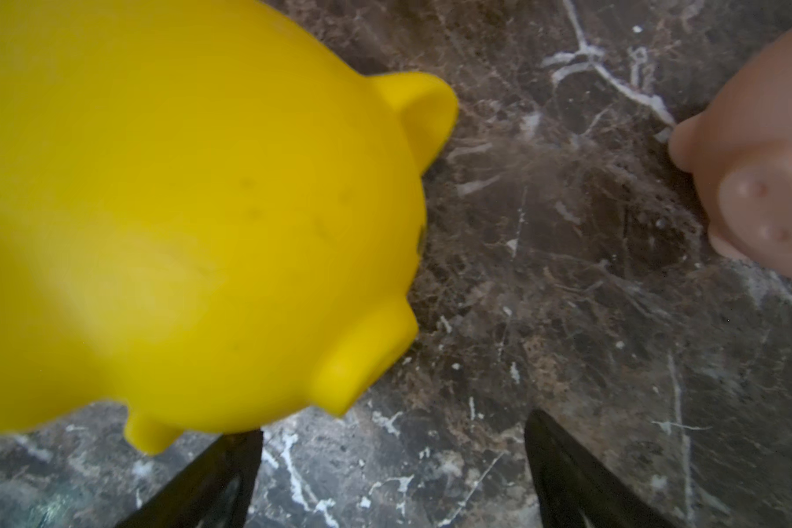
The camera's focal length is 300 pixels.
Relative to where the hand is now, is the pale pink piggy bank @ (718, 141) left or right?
Going by the photo, right.

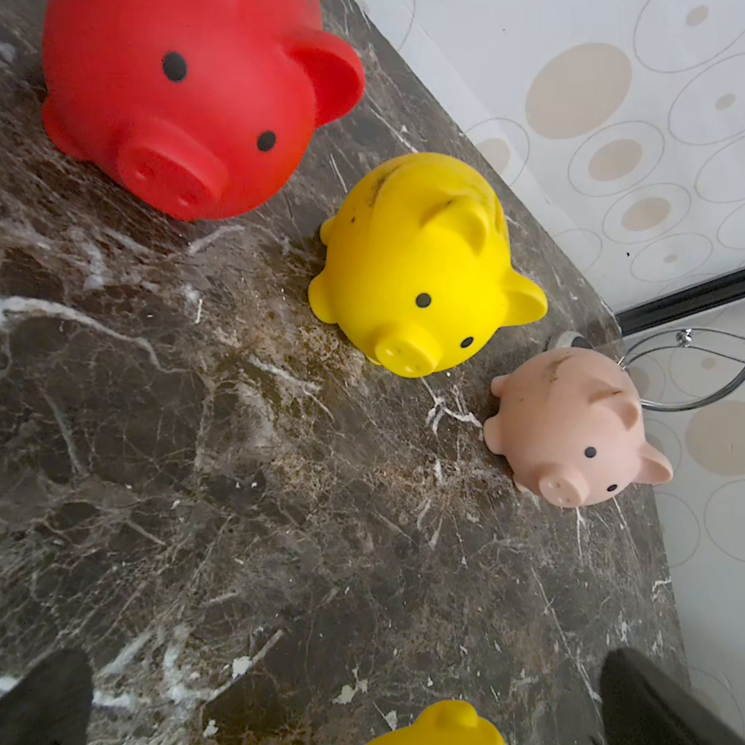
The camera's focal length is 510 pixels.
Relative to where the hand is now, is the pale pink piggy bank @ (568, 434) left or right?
Going by the photo, right.

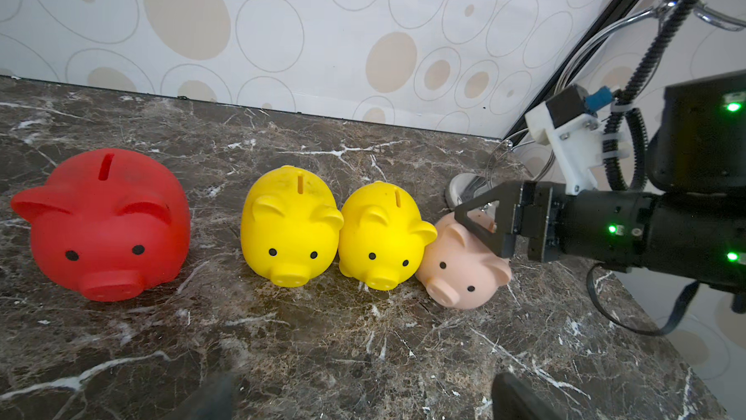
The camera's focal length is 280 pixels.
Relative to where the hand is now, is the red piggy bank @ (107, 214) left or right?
Going by the photo, left.

